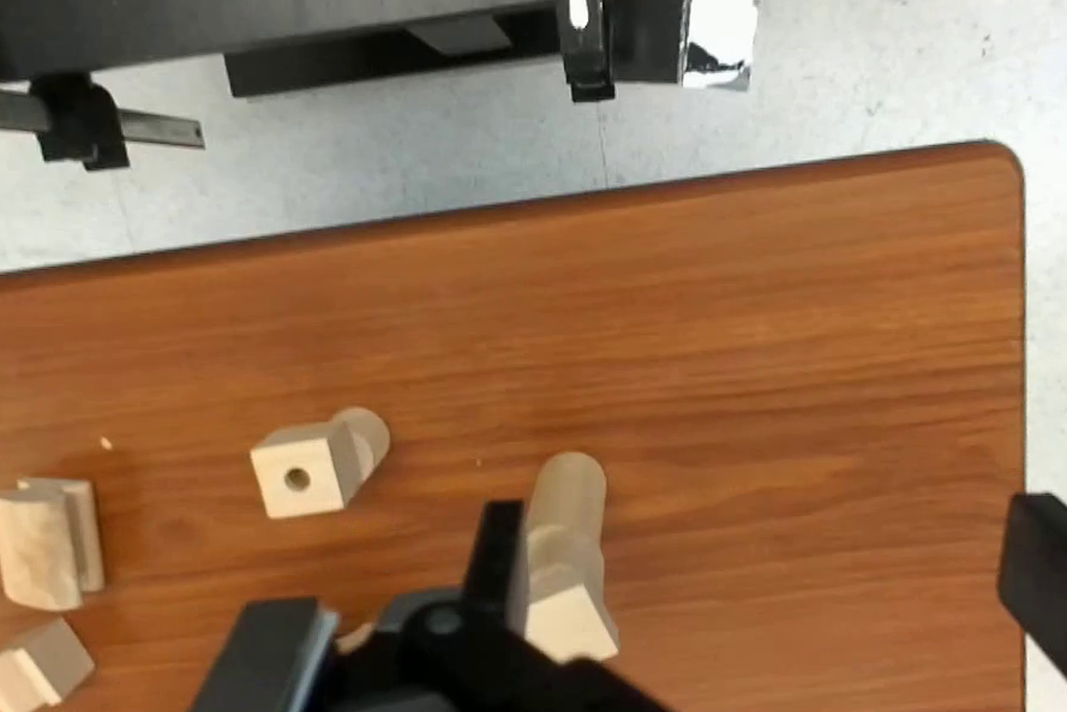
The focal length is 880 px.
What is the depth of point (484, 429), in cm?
39.5
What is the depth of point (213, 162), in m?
1.129
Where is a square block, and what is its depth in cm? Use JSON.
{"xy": [309, 470], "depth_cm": 33.9}
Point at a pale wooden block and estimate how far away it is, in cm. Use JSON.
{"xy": [30, 512], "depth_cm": 37.6}
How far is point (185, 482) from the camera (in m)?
0.405
